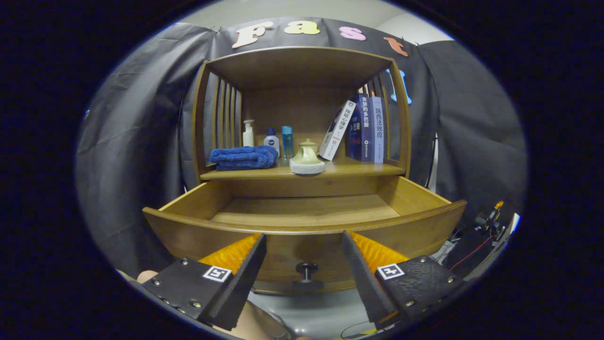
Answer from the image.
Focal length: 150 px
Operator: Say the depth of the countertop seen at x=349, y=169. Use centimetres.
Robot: 37.1 cm
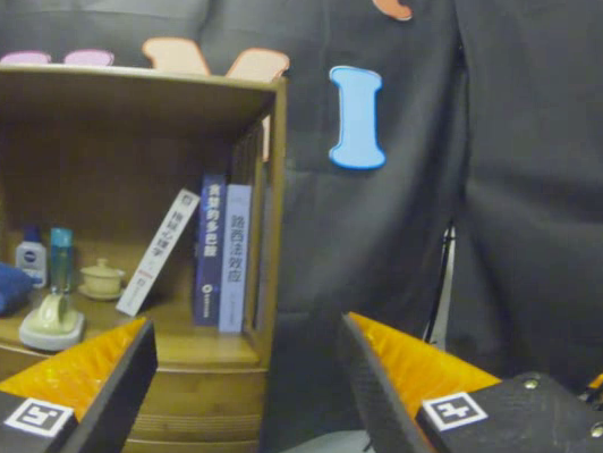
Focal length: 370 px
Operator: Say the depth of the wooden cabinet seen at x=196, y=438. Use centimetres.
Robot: 39.6 cm
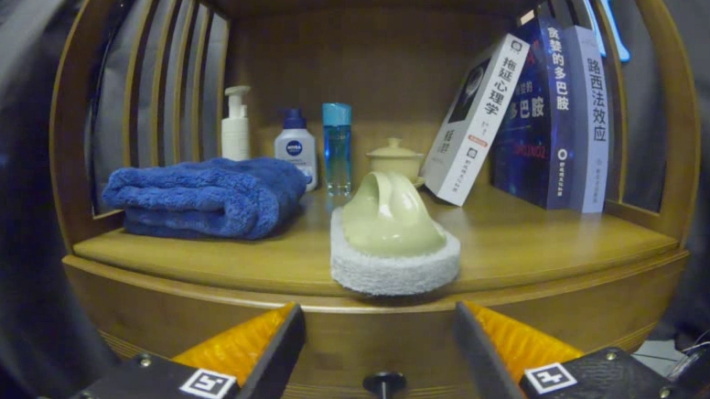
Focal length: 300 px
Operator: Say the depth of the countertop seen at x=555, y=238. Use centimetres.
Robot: 20.3 cm
